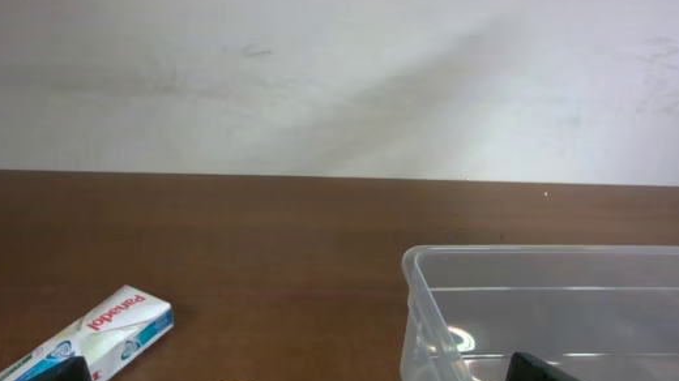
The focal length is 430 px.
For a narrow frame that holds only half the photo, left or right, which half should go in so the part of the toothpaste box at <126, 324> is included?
left

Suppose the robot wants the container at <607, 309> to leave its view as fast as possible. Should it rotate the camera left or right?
left

